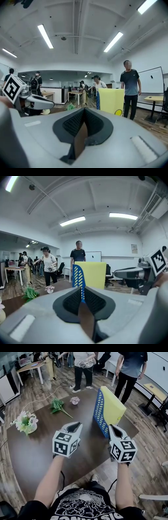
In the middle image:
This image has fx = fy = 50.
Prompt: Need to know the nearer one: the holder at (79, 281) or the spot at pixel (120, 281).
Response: holder at (79, 281)

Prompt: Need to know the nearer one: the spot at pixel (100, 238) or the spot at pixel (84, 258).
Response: spot at pixel (84, 258)

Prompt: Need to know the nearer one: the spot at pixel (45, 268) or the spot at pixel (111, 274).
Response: spot at pixel (45, 268)

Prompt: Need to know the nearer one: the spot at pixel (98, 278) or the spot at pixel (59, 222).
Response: spot at pixel (98, 278)

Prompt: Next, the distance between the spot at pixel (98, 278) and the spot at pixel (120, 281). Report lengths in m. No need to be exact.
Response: 3.2

